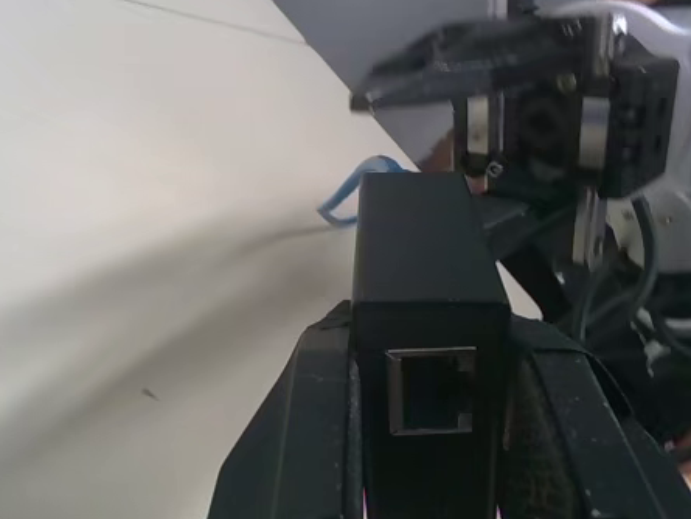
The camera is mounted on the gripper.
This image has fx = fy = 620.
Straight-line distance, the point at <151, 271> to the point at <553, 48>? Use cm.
17.9
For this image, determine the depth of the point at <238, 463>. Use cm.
6.5
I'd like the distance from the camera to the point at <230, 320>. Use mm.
274
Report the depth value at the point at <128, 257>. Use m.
0.253
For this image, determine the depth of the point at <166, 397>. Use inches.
8.7
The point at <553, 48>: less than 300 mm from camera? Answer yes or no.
Yes
